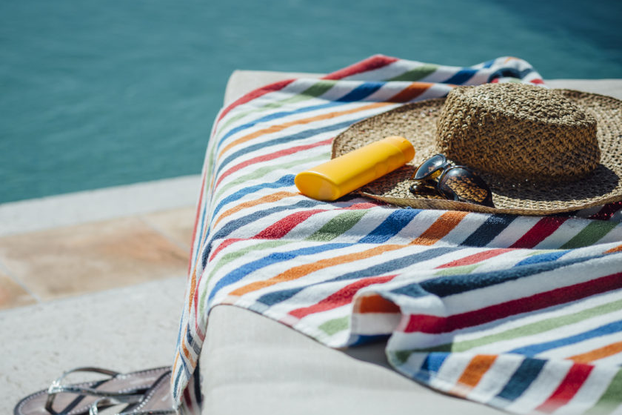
[request] Of the sunglasses lens at <465, 187> and the hat crown, name the bigger one. Reply in plain English.
[reply] I'd go with the hat crown.
[request] How far from the camera would you say the flip flop sandal at <83, 394> is? Report lengths in mm. Reply in plain English.
[reply] It's roughly 1290 mm from the lens.
[request] At what distance from the camera does the yellow sunscreen bottle appear? Report lengths in mm. Reply in plain English.
[reply] Somewhere near 1027 mm.
